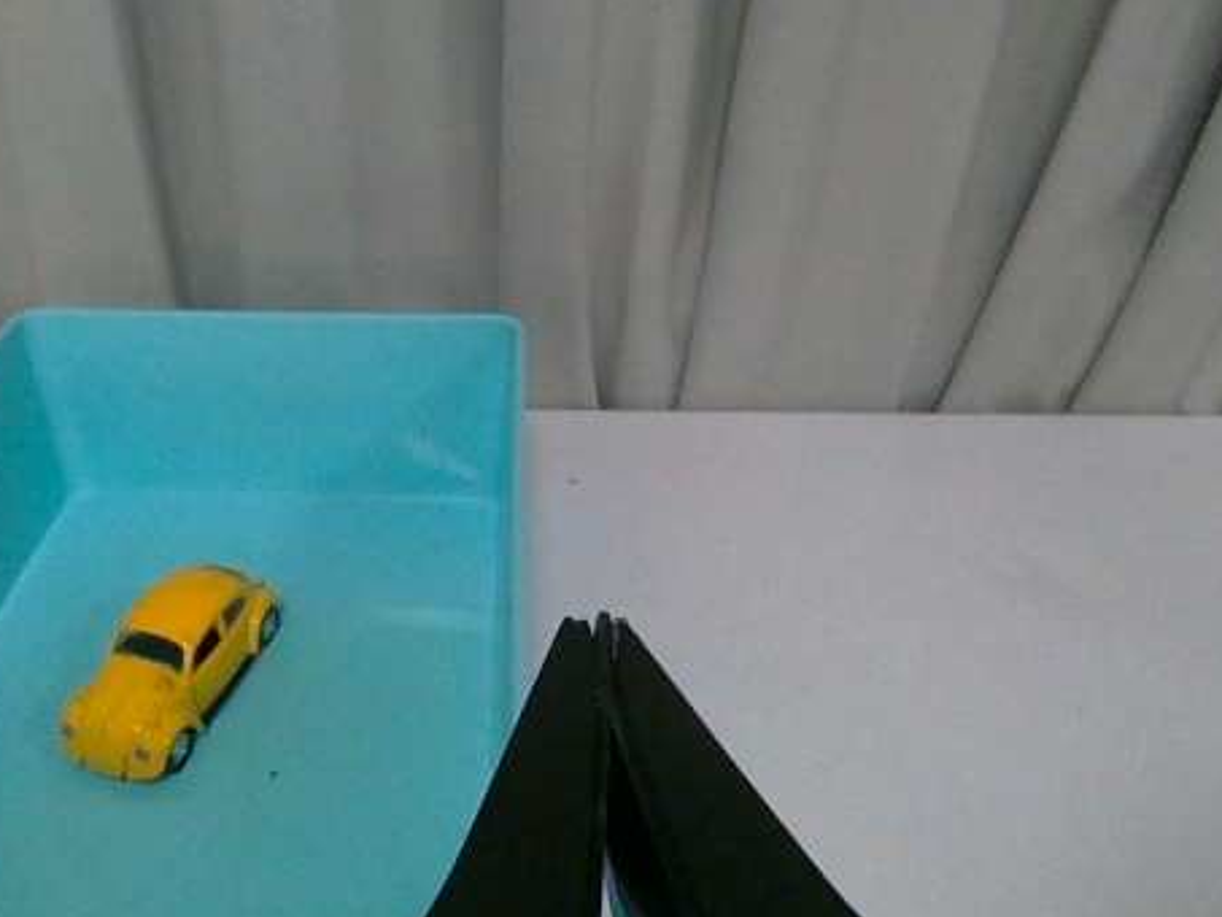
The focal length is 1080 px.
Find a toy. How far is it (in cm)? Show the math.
Position in the image: (198, 627)
Opposite edges: (99, 770), (238, 571)
Size in the image = sqrt((238 - 99)^2 + (770 - 571)^2) = 243 px
Real size ≈ 9.2 cm
Distance = focal length * real size / size in the image = 1080 * 9.2 / 243 = 40.9 cm
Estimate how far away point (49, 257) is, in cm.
56.2
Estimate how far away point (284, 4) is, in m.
0.495
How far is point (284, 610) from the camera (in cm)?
48.0
